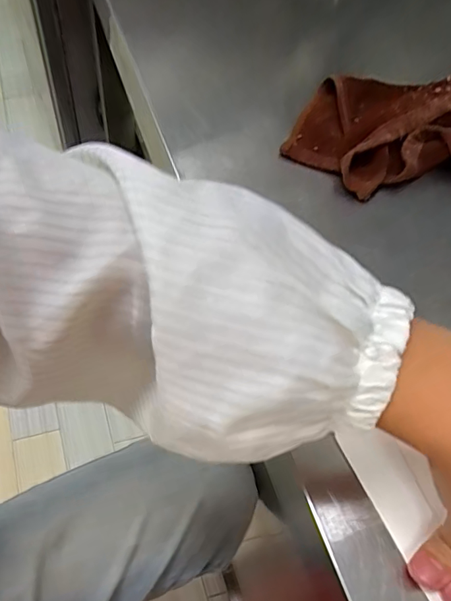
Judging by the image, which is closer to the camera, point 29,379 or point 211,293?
point 211,293

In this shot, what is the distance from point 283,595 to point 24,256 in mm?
980

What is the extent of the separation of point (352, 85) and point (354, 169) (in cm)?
9.5

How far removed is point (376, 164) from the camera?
1.441 ft

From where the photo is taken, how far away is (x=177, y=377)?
17.7 cm

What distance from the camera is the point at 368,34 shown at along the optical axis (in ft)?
3.866

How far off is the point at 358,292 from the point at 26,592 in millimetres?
364

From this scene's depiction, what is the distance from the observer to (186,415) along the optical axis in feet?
0.598

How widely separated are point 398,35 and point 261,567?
3.570 feet

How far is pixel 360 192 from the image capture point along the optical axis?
0.426 meters

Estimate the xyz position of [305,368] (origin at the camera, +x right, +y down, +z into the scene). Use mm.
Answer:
(27, 28, 171)

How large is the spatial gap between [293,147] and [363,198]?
7.8 centimetres

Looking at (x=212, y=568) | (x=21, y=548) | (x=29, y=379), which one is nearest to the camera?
(x=29, y=379)

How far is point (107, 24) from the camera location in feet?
3.940

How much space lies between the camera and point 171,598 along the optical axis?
34.26 inches

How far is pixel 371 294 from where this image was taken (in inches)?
8.02

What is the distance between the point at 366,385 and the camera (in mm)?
184

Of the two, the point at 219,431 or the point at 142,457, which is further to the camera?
the point at 142,457

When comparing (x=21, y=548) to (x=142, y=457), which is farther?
(x=142, y=457)

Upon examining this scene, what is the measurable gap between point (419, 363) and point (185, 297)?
95 millimetres

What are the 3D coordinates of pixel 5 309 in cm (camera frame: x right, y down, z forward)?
(-9.3, 0.6, 18.6)

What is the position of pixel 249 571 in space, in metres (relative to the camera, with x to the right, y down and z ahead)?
(0.050, 0.602, 0.936)

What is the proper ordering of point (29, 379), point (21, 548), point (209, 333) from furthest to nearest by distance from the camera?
point (21, 548) → point (29, 379) → point (209, 333)
